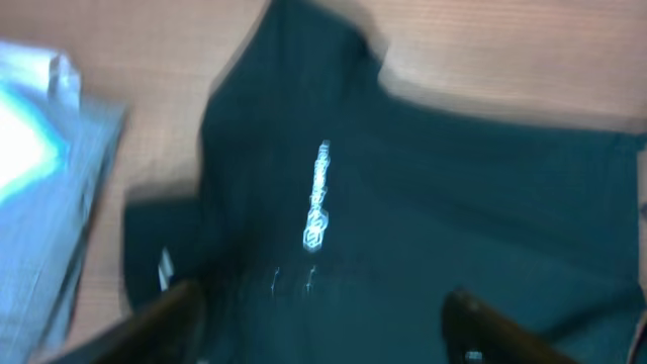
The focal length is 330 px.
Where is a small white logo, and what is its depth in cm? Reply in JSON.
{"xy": [317, 215], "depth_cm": 36.4}
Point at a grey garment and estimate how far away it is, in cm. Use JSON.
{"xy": [45, 211], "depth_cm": 26.4}
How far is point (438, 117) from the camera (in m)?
0.386
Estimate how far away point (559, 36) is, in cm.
41.3
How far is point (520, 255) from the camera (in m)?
0.411
